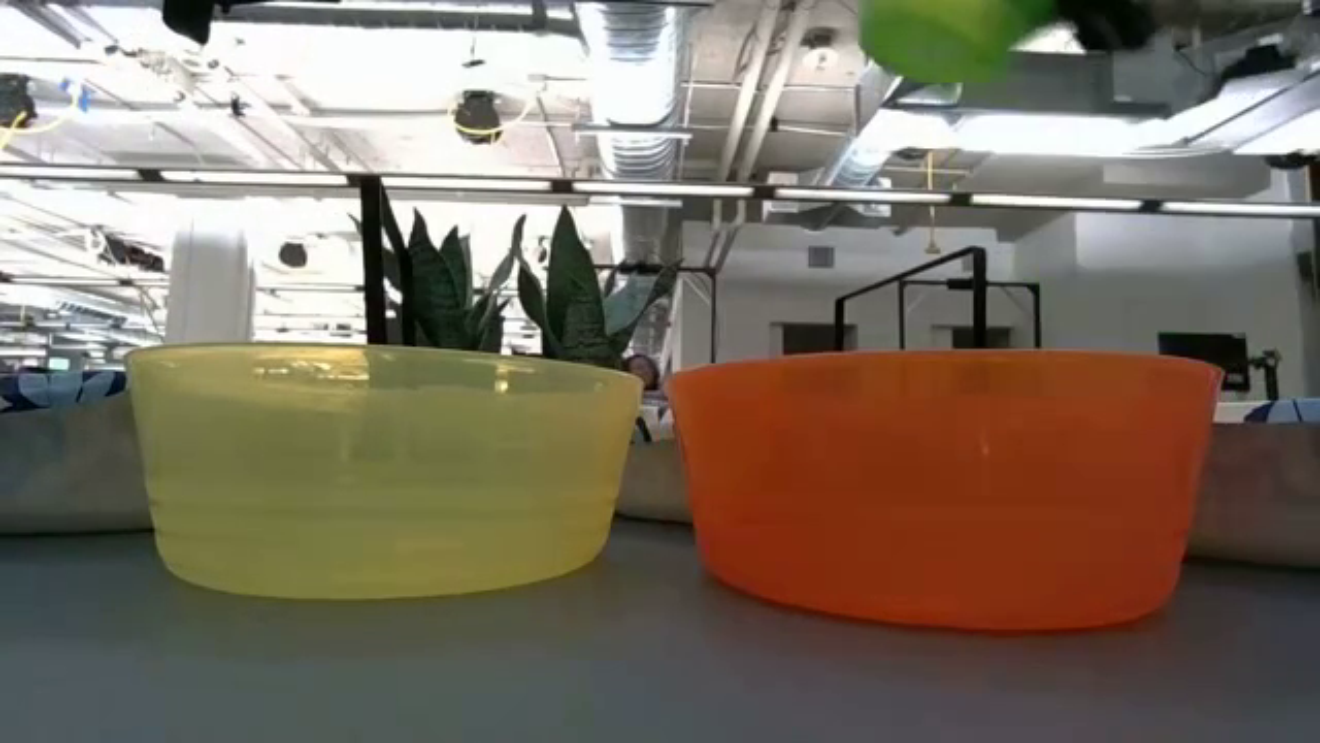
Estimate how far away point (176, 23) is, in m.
0.460
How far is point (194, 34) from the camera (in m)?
0.468
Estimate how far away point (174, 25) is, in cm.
46.2
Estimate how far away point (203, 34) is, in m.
0.469
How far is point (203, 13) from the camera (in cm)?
45.9
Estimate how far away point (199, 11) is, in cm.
45.8
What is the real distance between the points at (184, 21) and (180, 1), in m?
0.014
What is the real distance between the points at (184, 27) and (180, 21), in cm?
0.4
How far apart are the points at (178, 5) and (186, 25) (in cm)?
1.3
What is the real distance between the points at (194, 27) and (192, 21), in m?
0.004
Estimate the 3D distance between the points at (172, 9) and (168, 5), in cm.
0.4
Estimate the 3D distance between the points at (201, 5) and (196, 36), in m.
0.023
